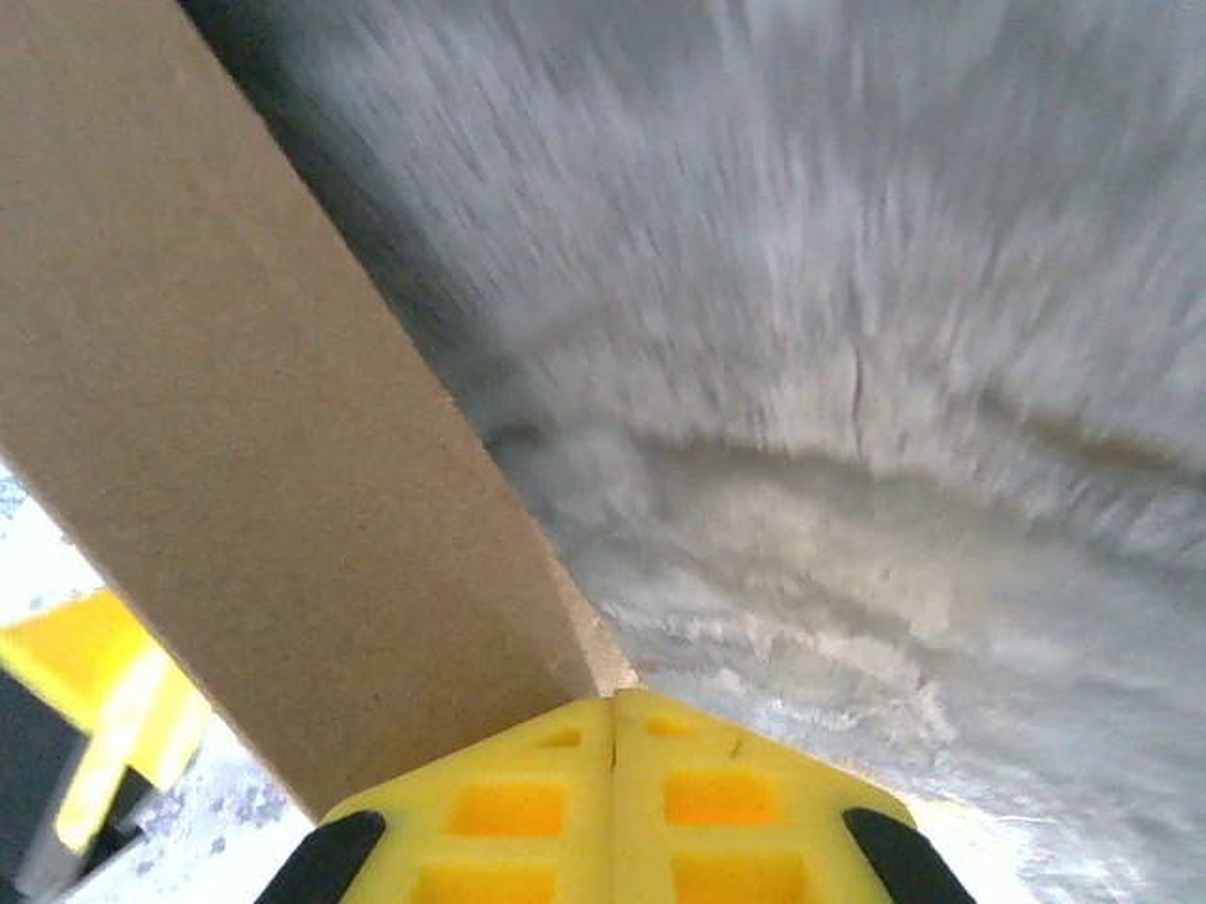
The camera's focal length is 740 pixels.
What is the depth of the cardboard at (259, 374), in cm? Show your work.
True size ≈ 3.9 cm
Opposite edges: (55, 513), (376, 295)
Size in the image = sqrt((376 - 55)^2 + (513 - 295)^2) = 388 px
Depth = focal length * true size / size in the image = 740 * 3.9 / 388 = 7.4 cm
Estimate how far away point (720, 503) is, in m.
0.089
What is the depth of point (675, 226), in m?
0.070
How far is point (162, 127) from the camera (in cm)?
7.7
